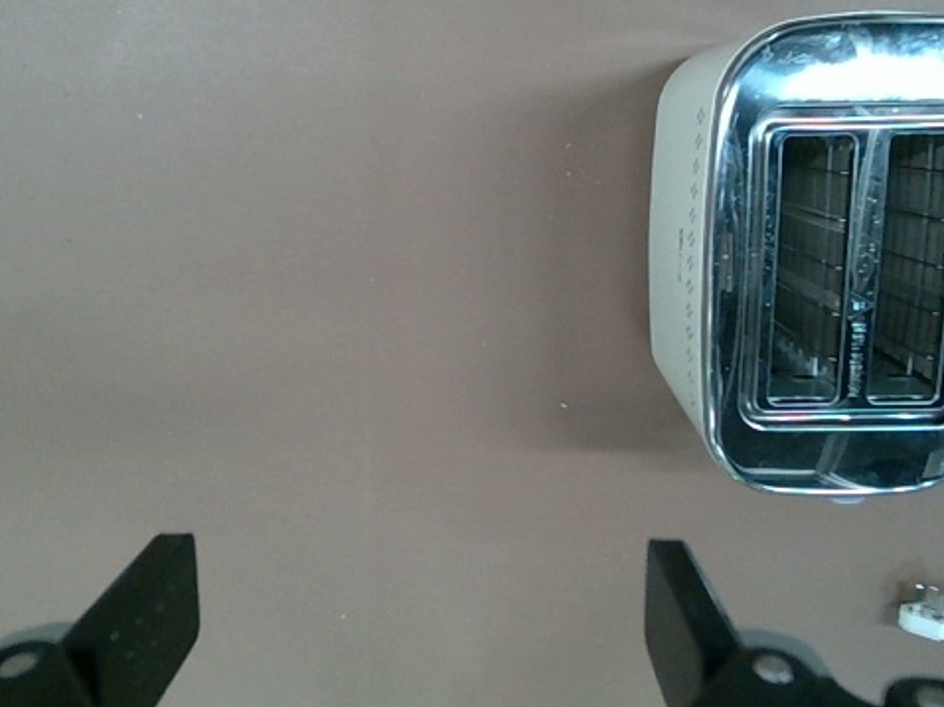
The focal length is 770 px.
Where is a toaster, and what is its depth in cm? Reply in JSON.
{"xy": [836, 186], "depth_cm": 39.3}
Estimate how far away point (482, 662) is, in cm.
63.8
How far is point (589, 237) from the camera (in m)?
0.57
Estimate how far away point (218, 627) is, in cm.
63.6
